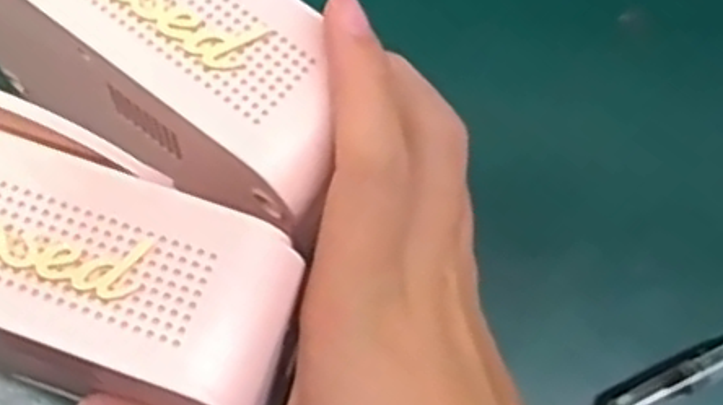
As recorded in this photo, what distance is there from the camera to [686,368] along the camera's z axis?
0.975 feet

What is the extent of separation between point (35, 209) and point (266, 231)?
0.171ft

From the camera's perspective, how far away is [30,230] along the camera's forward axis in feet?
0.684

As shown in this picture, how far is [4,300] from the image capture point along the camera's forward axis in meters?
0.203

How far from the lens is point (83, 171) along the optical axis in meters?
0.217

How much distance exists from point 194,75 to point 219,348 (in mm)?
65

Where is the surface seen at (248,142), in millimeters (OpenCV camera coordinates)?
(-27, -14, 224)

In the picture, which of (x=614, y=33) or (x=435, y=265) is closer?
(x=435, y=265)

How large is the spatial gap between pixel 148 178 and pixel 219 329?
0.040 m

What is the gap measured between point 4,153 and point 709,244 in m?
0.223

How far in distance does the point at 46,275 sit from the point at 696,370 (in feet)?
0.644

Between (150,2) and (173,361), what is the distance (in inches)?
3.46

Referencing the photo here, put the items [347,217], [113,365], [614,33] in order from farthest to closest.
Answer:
[614,33] > [347,217] > [113,365]

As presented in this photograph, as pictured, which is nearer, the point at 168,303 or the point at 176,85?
the point at 168,303

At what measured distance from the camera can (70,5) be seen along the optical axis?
22.9 centimetres

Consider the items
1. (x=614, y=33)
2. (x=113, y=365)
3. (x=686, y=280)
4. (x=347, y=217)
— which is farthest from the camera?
(x=614, y=33)

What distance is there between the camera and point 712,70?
0.343 metres

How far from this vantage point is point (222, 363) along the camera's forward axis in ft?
0.679

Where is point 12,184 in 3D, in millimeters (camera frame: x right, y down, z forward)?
(-79, -4, 213)

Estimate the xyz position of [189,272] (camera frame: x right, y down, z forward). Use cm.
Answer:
(-3.8, 1.5, 20.8)

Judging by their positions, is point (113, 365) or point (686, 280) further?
point (686, 280)

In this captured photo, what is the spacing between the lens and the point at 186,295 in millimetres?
206

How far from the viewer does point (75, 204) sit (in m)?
0.212
